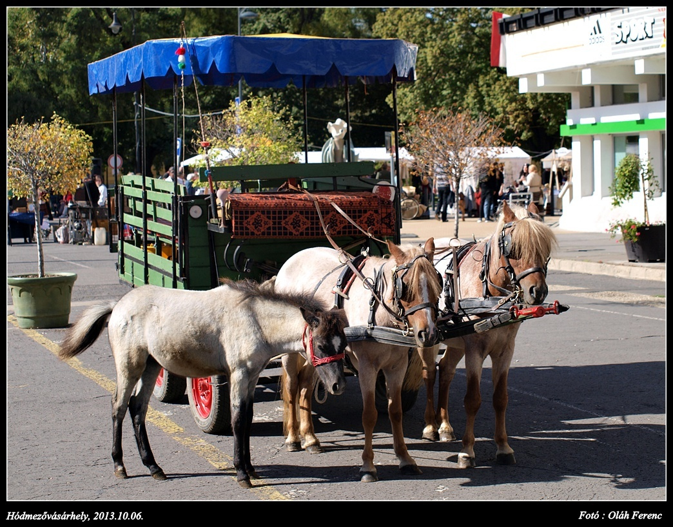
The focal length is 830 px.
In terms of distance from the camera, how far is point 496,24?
88.9 feet

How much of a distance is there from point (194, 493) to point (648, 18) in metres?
19.3

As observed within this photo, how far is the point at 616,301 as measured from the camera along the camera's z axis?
44.7 feet

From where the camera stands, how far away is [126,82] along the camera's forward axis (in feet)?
28.3

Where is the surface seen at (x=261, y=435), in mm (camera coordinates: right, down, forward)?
(-619, 1415, 6859)

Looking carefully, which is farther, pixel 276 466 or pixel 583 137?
pixel 583 137

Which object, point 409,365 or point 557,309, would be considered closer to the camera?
point 557,309

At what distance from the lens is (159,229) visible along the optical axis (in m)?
8.02

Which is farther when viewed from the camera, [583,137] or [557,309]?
[583,137]

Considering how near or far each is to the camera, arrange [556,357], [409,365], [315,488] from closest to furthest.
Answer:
1. [315,488]
2. [409,365]
3. [556,357]

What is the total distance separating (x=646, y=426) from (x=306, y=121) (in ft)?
16.2

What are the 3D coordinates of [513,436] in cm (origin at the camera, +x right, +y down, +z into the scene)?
(141, 138, 664)

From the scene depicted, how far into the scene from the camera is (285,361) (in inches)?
259

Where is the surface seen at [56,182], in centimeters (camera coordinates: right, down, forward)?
(-496, -144, 1473)

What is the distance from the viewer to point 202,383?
22.5 feet

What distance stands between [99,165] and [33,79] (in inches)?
310

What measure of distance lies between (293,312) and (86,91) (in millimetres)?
39238

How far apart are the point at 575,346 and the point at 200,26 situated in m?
37.1

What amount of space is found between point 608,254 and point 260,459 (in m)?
14.3

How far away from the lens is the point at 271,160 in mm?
19141

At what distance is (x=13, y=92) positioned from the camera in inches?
1560

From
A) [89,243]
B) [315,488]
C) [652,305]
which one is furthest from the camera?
[89,243]

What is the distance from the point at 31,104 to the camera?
39.7 m
